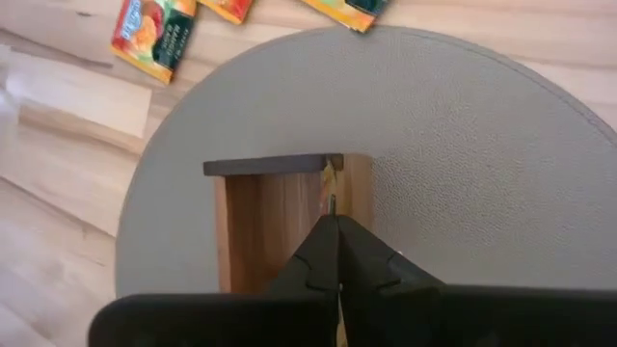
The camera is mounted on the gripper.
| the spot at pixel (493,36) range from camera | 164 mm |
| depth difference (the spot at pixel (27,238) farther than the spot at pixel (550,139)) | 170 mm |
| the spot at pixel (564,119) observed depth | 154 mm |
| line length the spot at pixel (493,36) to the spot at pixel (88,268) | 367 mm |
